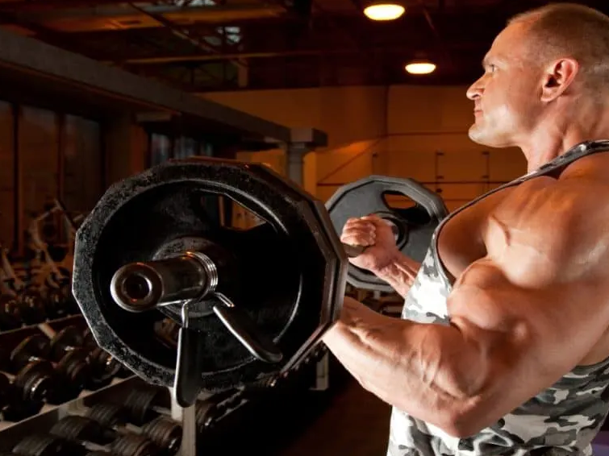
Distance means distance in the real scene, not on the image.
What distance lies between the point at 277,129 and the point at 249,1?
1.25 m

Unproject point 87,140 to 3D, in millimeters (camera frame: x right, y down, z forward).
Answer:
(-2233, -902, 7410)

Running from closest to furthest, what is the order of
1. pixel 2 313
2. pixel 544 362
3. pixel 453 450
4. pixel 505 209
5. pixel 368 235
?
pixel 544 362, pixel 505 209, pixel 453 450, pixel 368 235, pixel 2 313

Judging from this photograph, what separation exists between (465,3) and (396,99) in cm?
398

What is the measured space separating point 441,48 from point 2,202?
190 inches

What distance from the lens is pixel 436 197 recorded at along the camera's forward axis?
4.72 ft

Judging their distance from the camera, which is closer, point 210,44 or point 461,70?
point 210,44

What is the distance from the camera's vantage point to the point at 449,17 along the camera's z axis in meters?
6.94

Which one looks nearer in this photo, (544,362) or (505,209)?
(544,362)

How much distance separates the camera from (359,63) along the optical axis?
8.93 metres

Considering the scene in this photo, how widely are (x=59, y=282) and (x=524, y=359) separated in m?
5.56

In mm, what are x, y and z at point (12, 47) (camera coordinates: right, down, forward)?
(-1202, -747, 2975)

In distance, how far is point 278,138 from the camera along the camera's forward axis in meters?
6.80

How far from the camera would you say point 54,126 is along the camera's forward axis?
23.0ft

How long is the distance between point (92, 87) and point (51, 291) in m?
1.43

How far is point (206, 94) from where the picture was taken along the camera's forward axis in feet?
34.7

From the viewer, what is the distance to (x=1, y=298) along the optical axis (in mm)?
4127

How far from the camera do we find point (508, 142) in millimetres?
1011

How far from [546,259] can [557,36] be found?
14.2 inches

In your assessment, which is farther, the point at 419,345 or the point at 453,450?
the point at 453,450

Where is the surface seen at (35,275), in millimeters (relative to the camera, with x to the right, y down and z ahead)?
(-2178, 390, 5855)

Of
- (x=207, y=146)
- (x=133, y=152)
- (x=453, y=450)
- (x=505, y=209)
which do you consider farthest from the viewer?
(x=207, y=146)

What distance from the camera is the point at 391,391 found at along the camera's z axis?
0.71 meters
